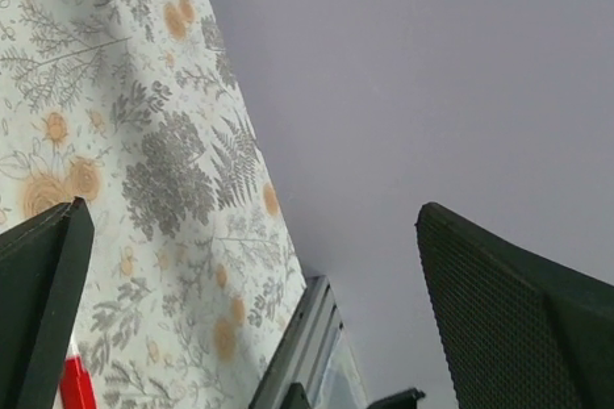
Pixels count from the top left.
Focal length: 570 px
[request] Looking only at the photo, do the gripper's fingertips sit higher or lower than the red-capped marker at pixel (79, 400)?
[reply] In the photo, the gripper's fingertips appear higher than the red-capped marker at pixel (79, 400).
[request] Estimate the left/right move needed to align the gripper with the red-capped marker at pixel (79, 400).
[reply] Approximately 0.095 metres to the left.
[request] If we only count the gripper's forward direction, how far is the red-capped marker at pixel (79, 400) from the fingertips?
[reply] 0.005 metres along the approach axis.
